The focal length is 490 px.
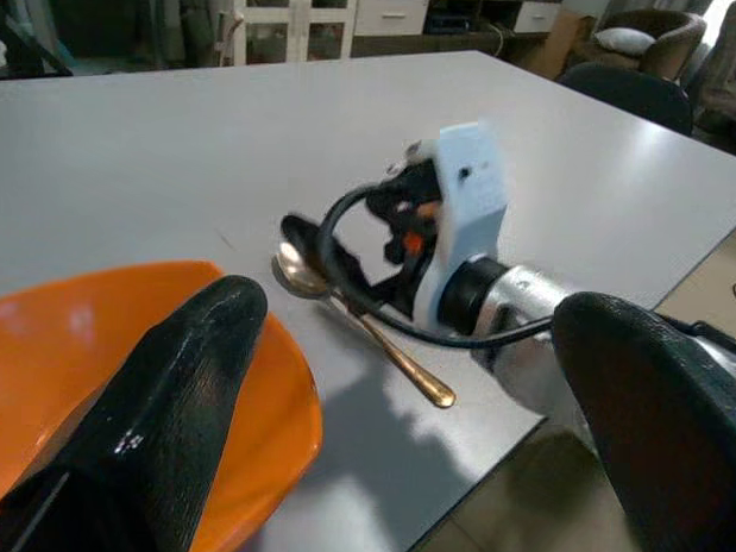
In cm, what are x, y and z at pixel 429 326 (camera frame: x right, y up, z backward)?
(3.3, -2.7, -26.3)

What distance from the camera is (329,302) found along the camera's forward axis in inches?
14.91

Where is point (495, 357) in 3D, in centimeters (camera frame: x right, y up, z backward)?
(6.3, -4.0, -24.1)

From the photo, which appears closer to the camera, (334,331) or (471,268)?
(471,268)

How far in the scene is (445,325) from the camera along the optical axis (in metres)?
0.27

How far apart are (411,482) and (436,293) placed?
11.2 centimetres

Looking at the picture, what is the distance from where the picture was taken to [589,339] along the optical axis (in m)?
0.09

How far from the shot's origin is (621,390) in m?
0.08

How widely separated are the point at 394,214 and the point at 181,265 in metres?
0.14

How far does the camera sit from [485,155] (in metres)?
0.24

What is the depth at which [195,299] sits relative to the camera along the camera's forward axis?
3.36 inches

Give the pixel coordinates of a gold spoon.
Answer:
(362, 322)

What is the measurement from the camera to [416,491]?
10.74 inches

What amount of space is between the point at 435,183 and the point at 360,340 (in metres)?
0.15

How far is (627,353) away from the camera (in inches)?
3.14

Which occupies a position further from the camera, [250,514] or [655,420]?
[250,514]

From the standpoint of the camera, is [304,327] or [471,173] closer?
[471,173]

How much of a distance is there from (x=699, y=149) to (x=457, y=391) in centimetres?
81.4
